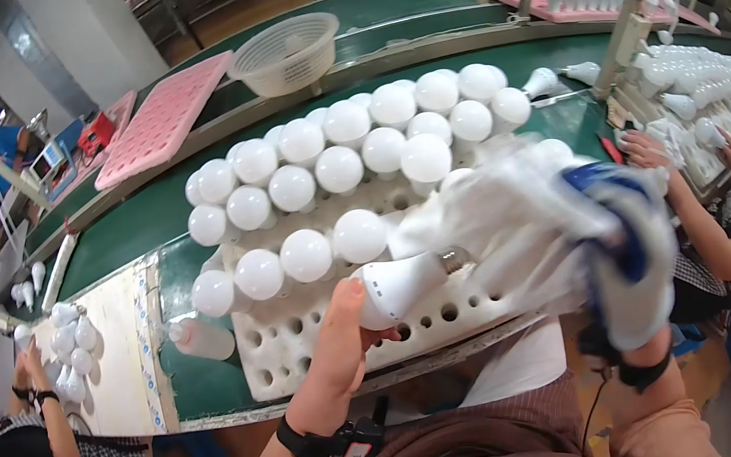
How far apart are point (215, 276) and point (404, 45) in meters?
0.669

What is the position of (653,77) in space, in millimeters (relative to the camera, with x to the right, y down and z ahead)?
(694, -374, 457)

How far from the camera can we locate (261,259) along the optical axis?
0.387 metres

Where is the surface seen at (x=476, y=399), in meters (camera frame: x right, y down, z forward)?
(0.197, 0.306, 0.480)

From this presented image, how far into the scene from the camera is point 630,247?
0.145 metres

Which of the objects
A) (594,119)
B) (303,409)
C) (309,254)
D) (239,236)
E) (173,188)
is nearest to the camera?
(303,409)

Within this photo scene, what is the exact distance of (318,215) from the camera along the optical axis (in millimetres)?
489

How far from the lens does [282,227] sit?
1.623 feet

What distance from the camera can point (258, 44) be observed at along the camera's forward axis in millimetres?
657

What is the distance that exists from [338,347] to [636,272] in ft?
0.798

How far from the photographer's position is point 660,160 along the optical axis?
0.443 metres

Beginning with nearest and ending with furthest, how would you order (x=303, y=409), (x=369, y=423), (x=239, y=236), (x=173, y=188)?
(x=303, y=409), (x=369, y=423), (x=239, y=236), (x=173, y=188)

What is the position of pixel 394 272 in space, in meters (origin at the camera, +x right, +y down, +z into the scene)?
(0.026, 0.040, 0.282)

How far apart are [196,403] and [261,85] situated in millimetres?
674

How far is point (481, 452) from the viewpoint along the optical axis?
293 millimetres

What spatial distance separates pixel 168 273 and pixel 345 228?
467 millimetres

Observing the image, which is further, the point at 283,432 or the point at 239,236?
the point at 239,236

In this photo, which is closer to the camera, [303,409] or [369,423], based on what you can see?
[303,409]

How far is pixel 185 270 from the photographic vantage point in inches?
23.09

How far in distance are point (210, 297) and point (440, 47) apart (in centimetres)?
75.7

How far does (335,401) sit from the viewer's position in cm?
26.9

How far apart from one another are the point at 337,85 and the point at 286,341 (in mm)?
583
